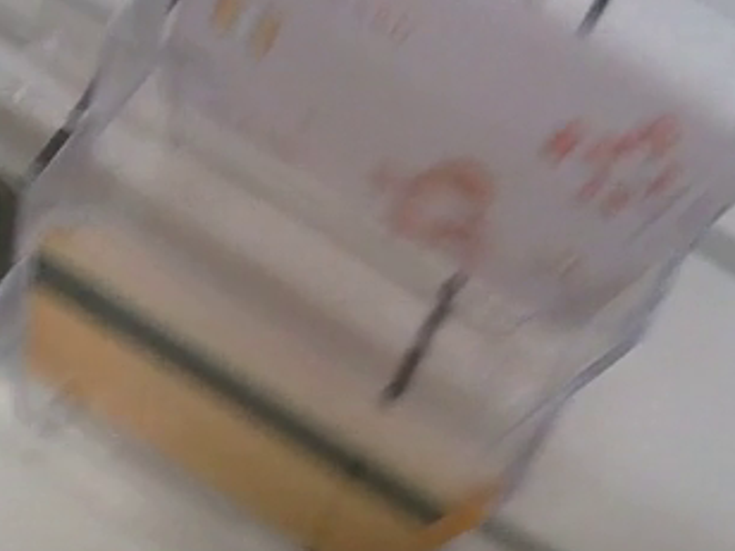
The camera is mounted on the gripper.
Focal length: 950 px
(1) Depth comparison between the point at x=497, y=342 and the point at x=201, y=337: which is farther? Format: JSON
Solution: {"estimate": "point at x=497, y=342"}
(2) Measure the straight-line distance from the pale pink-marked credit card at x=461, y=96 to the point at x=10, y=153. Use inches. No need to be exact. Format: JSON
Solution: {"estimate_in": 5}
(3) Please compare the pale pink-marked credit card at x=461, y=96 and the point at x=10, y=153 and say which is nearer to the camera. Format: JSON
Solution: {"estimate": "pale pink-marked credit card at x=461, y=96"}
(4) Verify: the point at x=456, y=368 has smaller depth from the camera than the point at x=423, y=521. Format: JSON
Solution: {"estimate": false}
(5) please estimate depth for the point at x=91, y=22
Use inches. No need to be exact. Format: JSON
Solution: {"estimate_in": 9}
